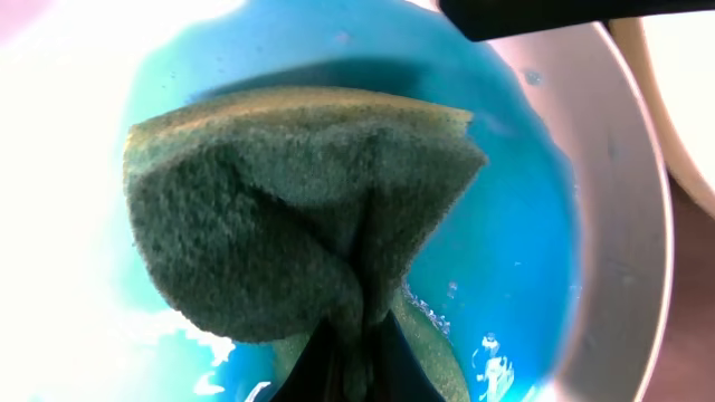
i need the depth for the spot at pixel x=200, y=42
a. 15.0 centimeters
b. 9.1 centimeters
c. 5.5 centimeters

b. 9.1 centimeters

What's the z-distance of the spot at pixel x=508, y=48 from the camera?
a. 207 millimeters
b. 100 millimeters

b. 100 millimeters

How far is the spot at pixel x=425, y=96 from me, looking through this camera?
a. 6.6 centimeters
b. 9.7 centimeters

b. 9.7 centimeters

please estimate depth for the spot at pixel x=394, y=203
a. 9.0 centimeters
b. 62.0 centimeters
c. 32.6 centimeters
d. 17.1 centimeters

a. 9.0 centimeters

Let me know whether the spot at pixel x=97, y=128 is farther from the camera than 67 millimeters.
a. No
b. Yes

b. Yes

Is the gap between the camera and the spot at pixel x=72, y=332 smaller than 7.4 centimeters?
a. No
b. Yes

a. No

